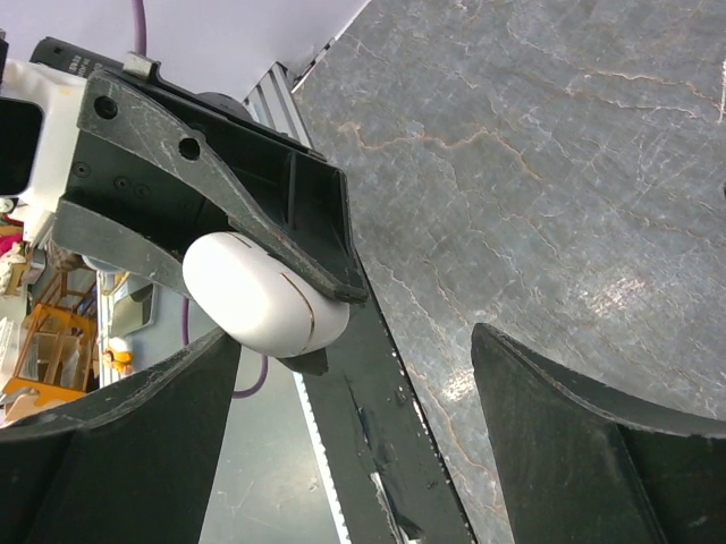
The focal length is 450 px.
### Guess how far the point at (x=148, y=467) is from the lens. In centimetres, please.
8.4 cm

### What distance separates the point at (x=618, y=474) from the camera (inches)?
2.6 in

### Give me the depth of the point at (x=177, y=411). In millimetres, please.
98 mm

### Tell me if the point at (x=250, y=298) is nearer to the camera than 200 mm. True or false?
true

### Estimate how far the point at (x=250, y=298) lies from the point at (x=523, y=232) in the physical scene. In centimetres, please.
28.3 cm

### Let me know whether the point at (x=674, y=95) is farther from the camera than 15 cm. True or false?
true

